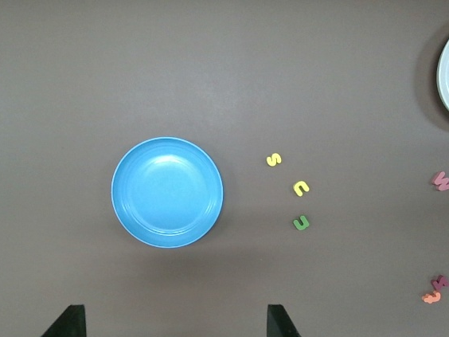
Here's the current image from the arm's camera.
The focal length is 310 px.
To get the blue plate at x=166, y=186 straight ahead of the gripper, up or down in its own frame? Up.
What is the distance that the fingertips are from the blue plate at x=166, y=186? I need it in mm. Approx. 408 mm.
